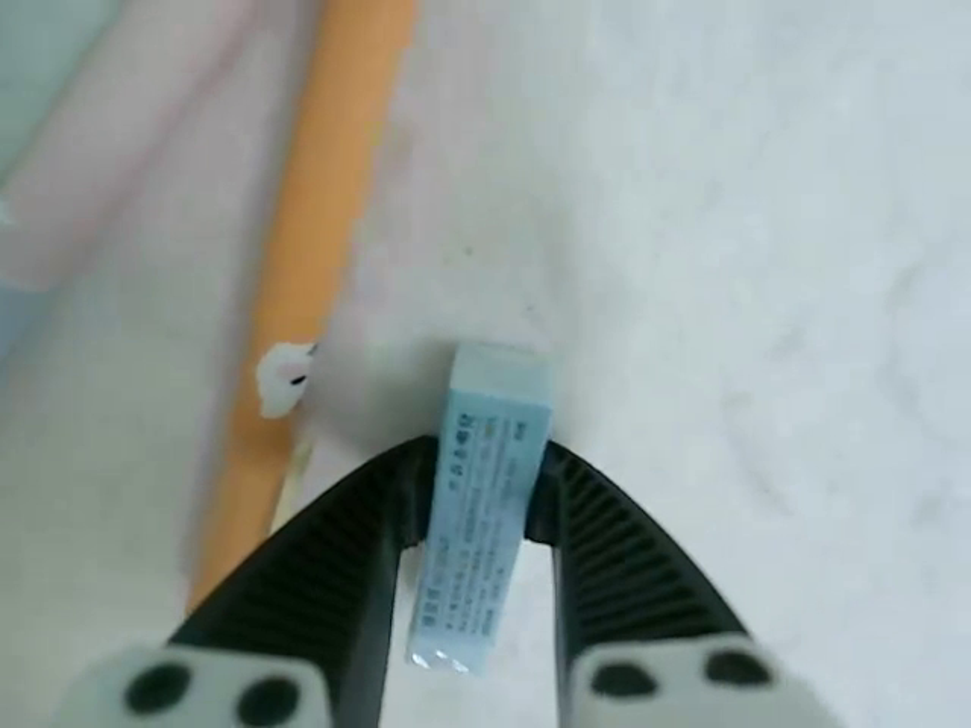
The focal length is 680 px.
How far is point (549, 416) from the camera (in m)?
0.115
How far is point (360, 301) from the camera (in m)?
0.131
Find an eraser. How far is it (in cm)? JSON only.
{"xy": [475, 507], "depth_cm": 12.5}
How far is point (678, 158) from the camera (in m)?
0.119
